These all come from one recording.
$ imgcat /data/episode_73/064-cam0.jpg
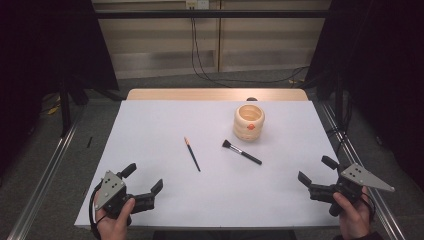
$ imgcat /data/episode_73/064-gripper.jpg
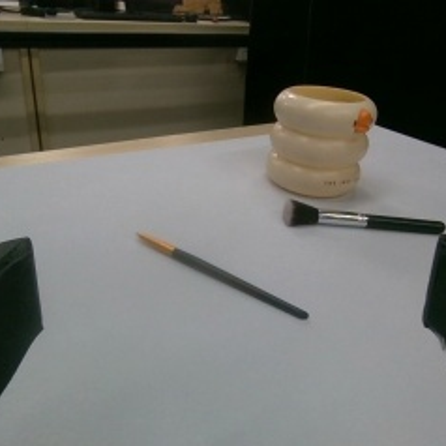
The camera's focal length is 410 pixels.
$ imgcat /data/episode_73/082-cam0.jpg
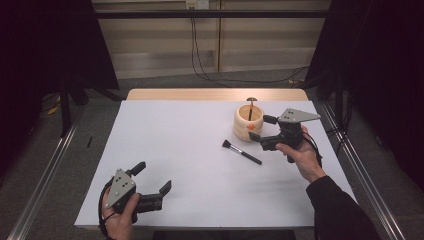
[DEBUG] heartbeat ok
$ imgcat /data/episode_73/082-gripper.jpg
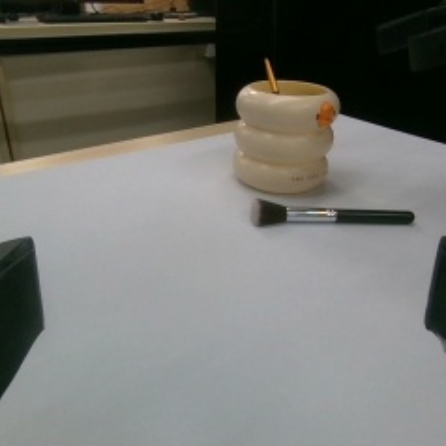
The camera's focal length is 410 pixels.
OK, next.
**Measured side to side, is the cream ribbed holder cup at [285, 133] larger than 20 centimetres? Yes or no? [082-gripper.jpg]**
no

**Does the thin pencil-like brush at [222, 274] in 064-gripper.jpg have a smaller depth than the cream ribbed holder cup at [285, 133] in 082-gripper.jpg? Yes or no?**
yes

